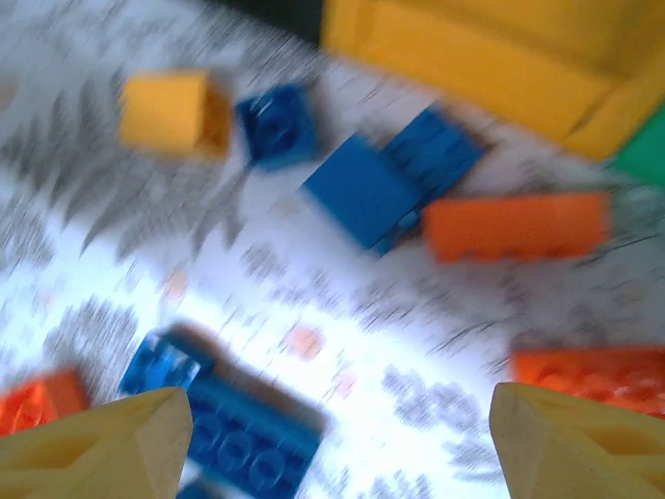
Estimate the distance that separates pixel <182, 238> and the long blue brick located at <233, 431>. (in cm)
9.8 cm

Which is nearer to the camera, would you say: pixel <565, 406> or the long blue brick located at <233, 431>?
pixel <565, 406>

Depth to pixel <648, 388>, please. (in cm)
16.0 cm

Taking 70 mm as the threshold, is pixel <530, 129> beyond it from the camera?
yes

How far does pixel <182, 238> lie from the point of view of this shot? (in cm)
20.9 cm

